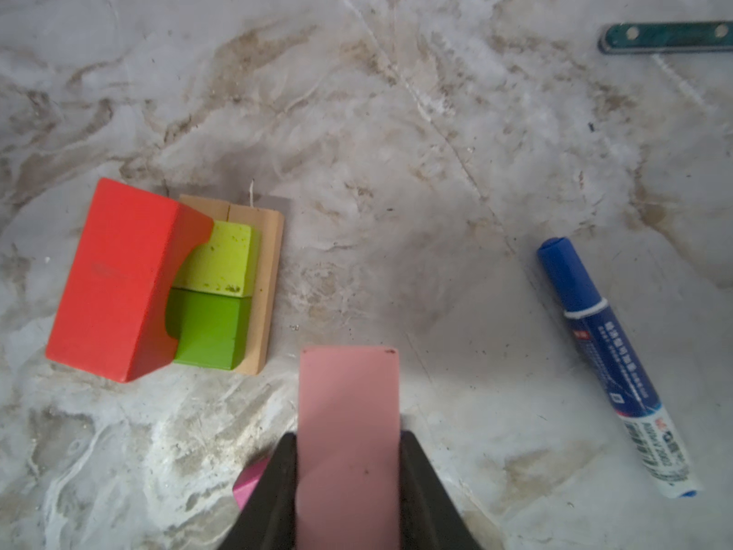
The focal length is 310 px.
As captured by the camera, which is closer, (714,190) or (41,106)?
(41,106)

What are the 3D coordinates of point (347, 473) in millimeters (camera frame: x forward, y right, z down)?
(85, -5, 51)

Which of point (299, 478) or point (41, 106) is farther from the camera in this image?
point (41, 106)

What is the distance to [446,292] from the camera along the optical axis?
168mm

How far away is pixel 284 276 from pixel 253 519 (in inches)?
4.37

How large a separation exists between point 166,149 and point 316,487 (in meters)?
0.167

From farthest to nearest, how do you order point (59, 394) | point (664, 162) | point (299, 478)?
point (664, 162)
point (59, 394)
point (299, 478)

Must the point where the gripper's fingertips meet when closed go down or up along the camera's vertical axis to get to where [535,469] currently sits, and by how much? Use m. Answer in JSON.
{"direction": "down", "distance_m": 0.046}

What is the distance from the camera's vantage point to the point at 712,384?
0.177 metres

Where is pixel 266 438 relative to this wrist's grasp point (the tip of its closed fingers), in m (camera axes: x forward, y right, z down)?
(0.064, -0.045, 0.030)

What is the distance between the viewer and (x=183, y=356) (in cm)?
12.7

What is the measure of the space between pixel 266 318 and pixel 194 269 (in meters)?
0.039

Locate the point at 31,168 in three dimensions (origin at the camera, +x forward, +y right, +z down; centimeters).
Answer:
(15.3, -17.7, -5.3)

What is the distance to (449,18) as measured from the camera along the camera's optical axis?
17.1cm

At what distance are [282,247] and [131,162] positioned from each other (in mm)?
91

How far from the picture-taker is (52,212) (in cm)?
15.3

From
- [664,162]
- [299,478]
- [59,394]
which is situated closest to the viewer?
[299,478]

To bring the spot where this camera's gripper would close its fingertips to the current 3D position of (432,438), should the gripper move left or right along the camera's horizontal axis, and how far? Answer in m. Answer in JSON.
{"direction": "right", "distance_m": 0.041}

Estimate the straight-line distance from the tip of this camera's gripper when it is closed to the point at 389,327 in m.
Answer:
0.077

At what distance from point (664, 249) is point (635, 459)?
0.346 ft

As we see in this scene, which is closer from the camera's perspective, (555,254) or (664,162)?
(555,254)

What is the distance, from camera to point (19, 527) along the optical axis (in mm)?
149

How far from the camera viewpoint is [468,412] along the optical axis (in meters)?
0.167

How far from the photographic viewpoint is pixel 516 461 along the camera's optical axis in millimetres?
169

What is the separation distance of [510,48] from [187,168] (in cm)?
18.5

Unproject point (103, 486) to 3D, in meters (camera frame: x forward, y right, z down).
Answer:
(0.152, -0.136, 0.103)

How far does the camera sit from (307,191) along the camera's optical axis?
0.535 ft
